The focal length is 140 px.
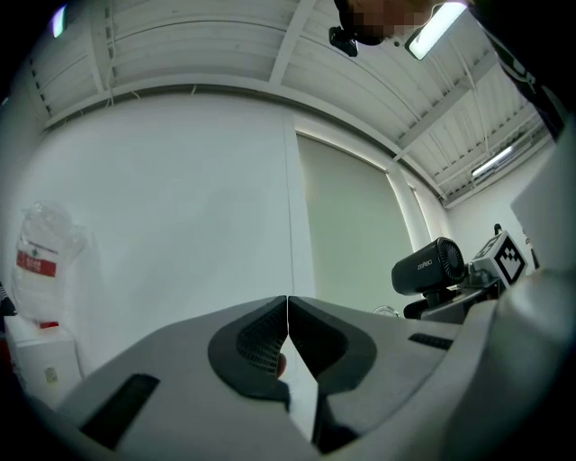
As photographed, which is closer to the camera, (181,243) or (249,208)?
(181,243)

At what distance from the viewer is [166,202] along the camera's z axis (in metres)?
0.458

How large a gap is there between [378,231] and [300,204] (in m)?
0.928

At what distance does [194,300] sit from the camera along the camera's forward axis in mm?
383

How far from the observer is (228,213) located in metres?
0.540

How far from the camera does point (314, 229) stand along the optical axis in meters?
0.885

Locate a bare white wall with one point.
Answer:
[181, 208]

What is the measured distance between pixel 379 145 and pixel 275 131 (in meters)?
1.862

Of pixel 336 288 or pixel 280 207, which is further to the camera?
pixel 336 288

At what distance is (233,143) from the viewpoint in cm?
70.2

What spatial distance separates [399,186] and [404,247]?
1009mm

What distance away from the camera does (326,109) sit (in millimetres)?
1138

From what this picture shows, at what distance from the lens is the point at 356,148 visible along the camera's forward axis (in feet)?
4.792

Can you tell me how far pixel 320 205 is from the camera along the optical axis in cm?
98.5

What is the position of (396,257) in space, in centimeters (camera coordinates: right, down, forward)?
(107.5, 26.7, 113.8)

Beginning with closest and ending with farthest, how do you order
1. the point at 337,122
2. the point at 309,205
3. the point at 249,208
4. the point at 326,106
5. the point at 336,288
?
1. the point at 249,208
2. the point at 336,288
3. the point at 309,205
4. the point at 326,106
5. the point at 337,122

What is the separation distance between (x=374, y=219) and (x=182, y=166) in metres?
1.542

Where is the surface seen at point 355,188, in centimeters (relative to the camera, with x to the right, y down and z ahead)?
(66.5, -43.0, 125.4)
